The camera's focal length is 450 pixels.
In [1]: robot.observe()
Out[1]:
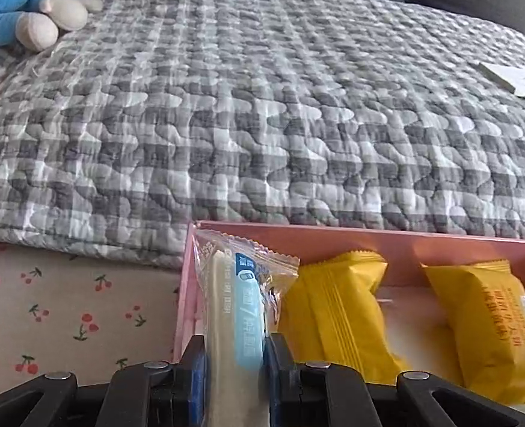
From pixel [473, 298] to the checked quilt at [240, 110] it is 19.6 centimetres.
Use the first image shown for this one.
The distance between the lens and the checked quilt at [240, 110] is 30.9 centimetres.
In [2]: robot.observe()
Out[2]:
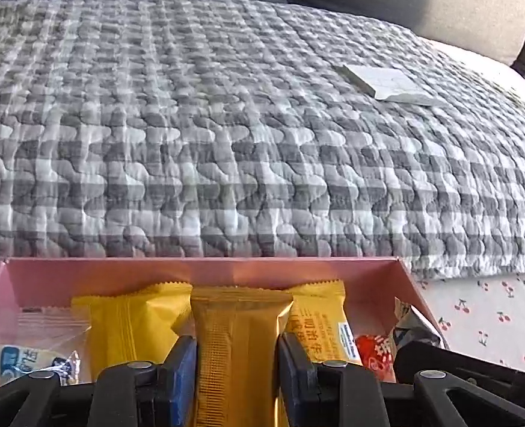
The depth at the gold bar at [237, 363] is 12.8 centimetres.
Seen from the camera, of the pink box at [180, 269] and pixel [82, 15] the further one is pixel [82, 15].
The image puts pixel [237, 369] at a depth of 12.7 centimetres.
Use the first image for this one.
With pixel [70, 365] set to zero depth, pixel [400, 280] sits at 5.7 centimetres.
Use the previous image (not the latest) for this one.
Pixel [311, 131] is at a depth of 30.4 centimetres.
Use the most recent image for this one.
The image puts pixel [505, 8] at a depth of 78.9 centimetres.
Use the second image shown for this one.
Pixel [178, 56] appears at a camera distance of 44.5 centimetres.
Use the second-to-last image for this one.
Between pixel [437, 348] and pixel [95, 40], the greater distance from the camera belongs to pixel [95, 40].
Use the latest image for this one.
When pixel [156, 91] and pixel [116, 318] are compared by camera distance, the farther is pixel [156, 91].
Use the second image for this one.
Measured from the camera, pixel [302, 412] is 9.5 centimetres away.
